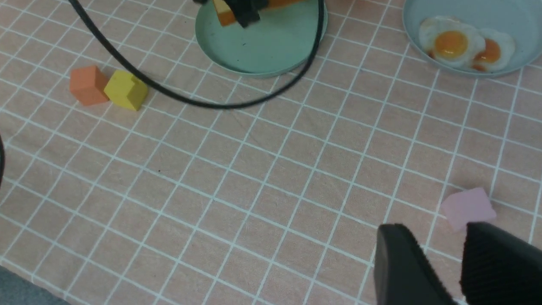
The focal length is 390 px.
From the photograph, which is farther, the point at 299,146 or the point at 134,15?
the point at 134,15

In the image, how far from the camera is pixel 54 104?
55.1cm

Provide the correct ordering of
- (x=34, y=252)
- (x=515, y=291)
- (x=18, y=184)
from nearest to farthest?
1. (x=515, y=291)
2. (x=34, y=252)
3. (x=18, y=184)

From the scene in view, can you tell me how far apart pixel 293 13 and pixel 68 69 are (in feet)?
1.11

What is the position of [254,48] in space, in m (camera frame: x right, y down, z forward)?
(-0.024, -0.148, 0.556)

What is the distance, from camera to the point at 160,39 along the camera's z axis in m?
0.58

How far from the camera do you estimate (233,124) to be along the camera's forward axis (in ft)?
1.66

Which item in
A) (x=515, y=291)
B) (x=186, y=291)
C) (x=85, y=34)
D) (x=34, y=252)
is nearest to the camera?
(x=515, y=291)

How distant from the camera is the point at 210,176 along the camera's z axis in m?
0.48

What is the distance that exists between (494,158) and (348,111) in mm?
176

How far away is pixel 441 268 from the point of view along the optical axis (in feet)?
1.31

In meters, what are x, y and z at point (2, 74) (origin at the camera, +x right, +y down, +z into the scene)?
(-0.395, -0.115, 0.585)

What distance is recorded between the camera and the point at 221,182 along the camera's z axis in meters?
0.47

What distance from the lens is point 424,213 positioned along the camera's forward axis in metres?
0.43

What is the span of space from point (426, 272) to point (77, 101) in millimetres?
562

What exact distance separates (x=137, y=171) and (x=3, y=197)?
17.0 cm

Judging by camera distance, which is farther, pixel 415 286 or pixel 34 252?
pixel 34 252

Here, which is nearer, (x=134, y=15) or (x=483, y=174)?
(x=483, y=174)

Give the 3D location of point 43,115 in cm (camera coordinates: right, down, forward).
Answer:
(-31.1, -5.0, 54.4)

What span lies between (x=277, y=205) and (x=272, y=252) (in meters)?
0.05

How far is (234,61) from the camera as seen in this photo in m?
0.55

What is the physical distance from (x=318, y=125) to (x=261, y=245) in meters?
0.17

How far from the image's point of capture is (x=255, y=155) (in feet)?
1.58
